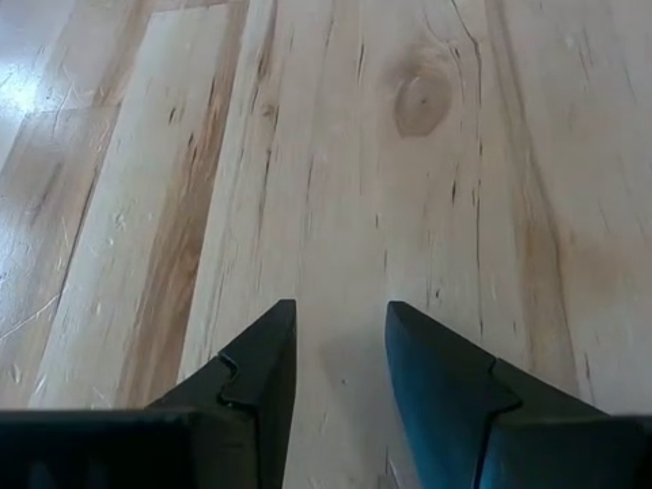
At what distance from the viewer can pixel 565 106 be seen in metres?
0.14

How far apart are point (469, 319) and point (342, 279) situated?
0.04 metres

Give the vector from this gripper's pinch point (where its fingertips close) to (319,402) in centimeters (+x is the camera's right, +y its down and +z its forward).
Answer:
(-0.8, 2.0, 0.2)

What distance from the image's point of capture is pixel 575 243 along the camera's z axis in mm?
119

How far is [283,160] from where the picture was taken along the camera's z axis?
0.477ft

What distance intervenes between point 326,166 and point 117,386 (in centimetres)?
9.1

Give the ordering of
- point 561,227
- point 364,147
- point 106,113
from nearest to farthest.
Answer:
1. point 561,227
2. point 364,147
3. point 106,113

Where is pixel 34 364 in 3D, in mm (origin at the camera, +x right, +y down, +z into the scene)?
(-88, 36, 129)

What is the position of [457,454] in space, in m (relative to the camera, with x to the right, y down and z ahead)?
(0.021, 0.033, 0.070)

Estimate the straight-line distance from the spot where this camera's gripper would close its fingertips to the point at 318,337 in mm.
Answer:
14

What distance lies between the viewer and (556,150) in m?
0.13

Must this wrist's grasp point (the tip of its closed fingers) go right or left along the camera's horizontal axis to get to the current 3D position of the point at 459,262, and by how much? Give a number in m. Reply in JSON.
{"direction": "right", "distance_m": 0.030}

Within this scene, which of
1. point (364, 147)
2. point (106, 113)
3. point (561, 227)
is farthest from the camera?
point (106, 113)

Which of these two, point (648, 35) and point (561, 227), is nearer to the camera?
point (561, 227)

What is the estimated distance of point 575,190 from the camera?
0.12 m

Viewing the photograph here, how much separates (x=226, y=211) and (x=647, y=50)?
0.468 ft

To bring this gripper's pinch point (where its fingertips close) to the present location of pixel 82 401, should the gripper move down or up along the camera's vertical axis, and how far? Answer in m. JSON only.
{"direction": "down", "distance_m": 0.024}

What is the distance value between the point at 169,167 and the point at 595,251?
0.13 m

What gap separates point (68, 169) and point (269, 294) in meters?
0.10

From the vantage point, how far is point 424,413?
0.08 m

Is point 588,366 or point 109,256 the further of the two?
point 109,256

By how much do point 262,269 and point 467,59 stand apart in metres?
0.10

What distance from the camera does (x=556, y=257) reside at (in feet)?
0.39

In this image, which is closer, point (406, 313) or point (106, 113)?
point (406, 313)

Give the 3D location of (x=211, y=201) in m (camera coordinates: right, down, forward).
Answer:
(-0.038, -0.014, 0.143)

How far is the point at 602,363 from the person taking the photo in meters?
0.11

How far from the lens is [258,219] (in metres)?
0.14
